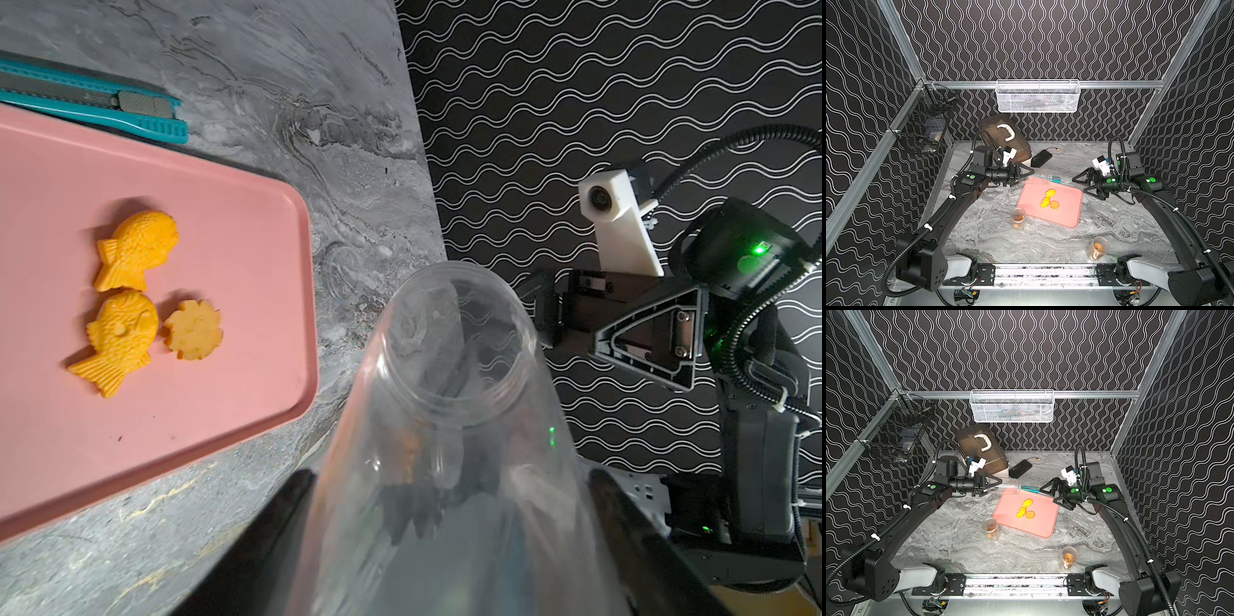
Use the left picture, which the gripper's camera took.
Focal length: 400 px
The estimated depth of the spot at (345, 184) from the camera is 506 millimetres.
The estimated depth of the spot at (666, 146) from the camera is 568 millimetres.
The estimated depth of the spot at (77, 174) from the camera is 270 millimetres.
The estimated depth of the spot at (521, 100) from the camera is 651 millimetres.
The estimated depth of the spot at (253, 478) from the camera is 379 millimetres.
